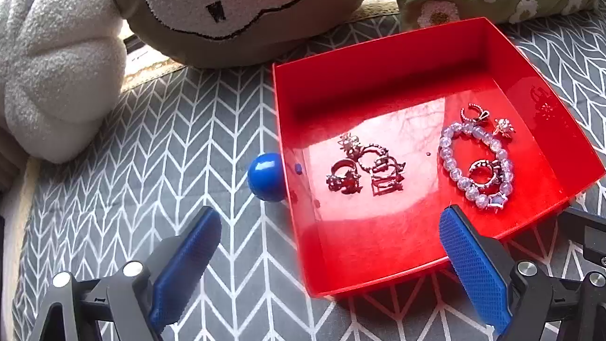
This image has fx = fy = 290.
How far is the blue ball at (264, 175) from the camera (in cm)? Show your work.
True size ≈ 3.3 cm
Opposite edges: (261, 154), (269, 202)
Size in the image = √((269 - 261)² + (202 - 154)²) = 49 px
Depth = focal length × true size / size in the image = 290 × 3.3 / 49 = 19.5 cm
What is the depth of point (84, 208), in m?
0.25
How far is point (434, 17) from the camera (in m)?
0.27
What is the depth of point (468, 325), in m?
0.14
